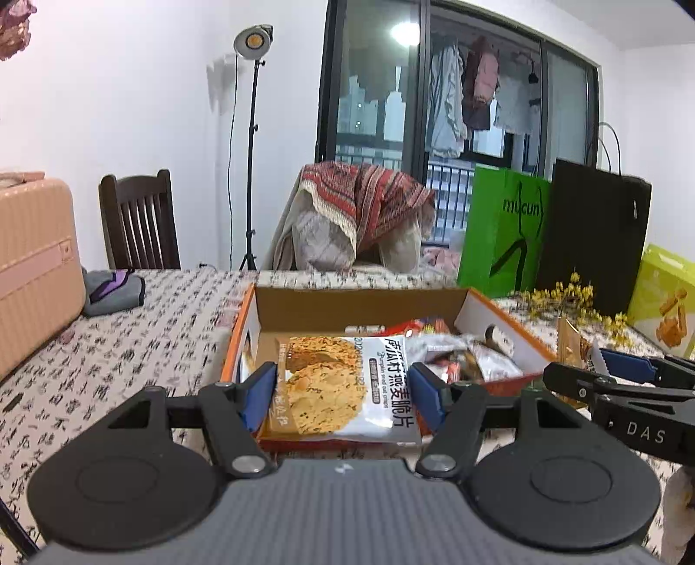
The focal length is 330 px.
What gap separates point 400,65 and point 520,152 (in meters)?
2.360

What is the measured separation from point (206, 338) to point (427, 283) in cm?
47.0

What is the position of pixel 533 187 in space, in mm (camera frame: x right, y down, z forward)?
(387, -210, 565)

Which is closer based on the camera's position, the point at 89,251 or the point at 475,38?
the point at 89,251

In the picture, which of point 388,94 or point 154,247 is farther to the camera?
point 388,94

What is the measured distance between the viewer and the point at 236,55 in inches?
53.59

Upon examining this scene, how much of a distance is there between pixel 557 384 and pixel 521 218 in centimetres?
51.7

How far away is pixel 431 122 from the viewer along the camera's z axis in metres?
2.359

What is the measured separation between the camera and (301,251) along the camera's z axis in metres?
1.139

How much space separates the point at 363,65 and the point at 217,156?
1.088 m

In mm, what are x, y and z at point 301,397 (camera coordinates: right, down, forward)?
(-19, 47, 135)

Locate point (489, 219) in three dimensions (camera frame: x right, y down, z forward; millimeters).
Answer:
(286, -139, 589)

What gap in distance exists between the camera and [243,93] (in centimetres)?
144.3

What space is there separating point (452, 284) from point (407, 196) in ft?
1.947

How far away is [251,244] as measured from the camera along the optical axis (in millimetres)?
1728

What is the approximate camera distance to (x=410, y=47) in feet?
5.508

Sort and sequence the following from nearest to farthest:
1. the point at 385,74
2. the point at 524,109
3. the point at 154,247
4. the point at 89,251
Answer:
the point at 89,251 → the point at 154,247 → the point at 385,74 → the point at 524,109

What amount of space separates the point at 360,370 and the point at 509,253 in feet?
1.884

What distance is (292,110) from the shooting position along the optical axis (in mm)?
1614

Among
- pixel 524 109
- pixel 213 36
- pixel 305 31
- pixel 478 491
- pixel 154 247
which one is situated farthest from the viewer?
pixel 524 109

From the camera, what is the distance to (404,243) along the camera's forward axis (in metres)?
1.282

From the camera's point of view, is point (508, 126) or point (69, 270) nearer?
point (69, 270)

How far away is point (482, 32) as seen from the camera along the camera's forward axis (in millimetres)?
1985
